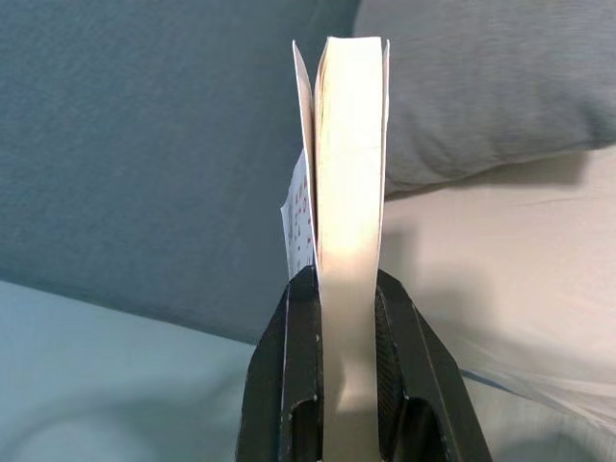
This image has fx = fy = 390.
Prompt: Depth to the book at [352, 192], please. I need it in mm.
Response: Depth: 93 millimeters.

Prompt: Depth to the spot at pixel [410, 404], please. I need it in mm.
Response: Depth: 68 millimeters.

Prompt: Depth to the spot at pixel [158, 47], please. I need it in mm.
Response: Depth: 331 millimeters.

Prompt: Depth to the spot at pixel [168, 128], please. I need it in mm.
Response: Depth: 339 millimeters.

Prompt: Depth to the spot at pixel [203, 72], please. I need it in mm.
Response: Depth: 362 millimeters.

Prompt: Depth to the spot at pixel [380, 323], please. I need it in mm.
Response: Depth: 84 millimeters.

